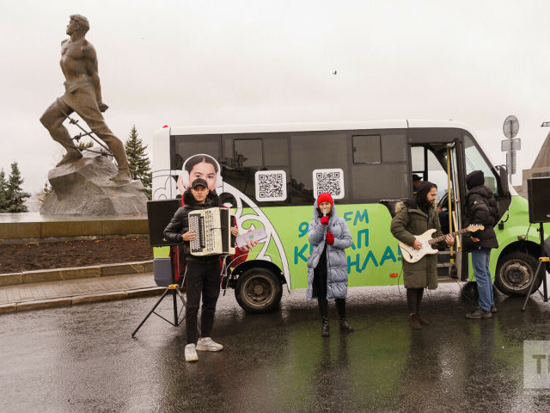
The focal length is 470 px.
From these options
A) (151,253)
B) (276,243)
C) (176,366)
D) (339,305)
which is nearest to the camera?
(176,366)

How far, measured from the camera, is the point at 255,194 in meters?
6.99

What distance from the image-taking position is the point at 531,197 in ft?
22.1

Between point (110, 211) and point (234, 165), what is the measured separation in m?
11.4

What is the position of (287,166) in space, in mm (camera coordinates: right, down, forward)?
(186, -594, 6962)

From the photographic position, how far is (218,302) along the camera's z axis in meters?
8.21

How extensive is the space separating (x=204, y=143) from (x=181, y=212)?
1905 mm

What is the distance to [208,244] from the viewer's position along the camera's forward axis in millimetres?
5069

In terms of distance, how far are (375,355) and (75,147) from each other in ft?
54.4

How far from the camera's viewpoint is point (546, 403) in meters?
3.70

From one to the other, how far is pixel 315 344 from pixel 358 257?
1.91 metres

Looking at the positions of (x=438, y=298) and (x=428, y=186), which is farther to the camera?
(x=438, y=298)

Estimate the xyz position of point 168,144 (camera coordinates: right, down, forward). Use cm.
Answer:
(-157, -92, 697)

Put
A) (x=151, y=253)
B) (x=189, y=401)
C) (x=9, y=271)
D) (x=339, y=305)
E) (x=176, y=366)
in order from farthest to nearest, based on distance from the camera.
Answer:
1. (x=151, y=253)
2. (x=9, y=271)
3. (x=339, y=305)
4. (x=176, y=366)
5. (x=189, y=401)

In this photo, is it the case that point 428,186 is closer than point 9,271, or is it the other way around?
point 428,186

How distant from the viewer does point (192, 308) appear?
5.26 metres

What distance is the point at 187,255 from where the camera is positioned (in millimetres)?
5200

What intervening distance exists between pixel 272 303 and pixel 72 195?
43.3ft

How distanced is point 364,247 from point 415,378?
2.87 m

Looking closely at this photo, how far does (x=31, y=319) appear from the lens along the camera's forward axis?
750 cm

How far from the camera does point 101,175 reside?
59.9 feet

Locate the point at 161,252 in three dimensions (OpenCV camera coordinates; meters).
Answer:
(-1.69, 0.69, 7.04)

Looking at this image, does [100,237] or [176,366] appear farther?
[100,237]
